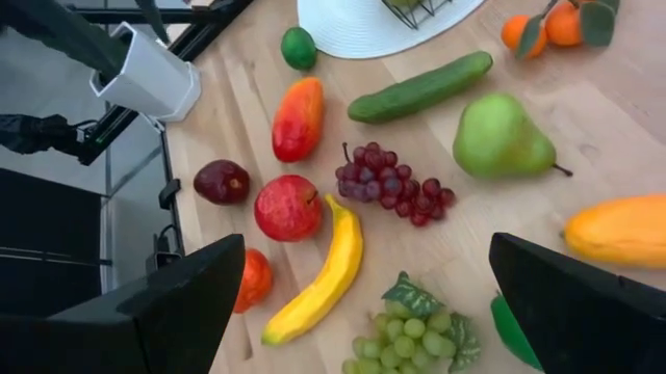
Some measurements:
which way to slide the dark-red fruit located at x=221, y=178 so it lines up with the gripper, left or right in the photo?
Right
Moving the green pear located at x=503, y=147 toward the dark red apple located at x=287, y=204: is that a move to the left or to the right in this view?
Left
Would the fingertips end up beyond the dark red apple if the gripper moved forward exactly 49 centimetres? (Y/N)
Y
